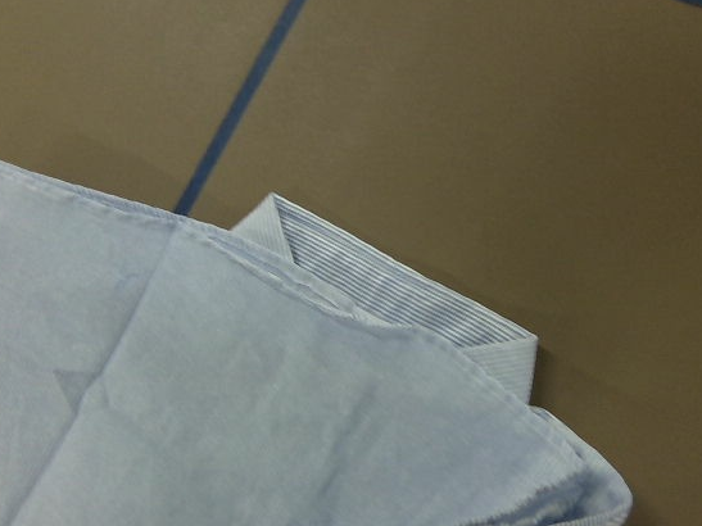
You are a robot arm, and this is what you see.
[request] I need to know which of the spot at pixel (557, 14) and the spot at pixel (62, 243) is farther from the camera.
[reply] The spot at pixel (62, 243)
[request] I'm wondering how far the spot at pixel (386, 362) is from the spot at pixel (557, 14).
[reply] 20.2 cm
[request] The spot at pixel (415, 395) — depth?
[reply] 29.8 cm
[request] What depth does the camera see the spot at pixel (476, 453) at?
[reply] 28.1 cm
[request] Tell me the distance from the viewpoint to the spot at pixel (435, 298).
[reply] 30.7 cm
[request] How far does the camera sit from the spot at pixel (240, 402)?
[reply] 32.4 cm
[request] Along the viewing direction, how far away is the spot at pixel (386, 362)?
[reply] 30.3 cm
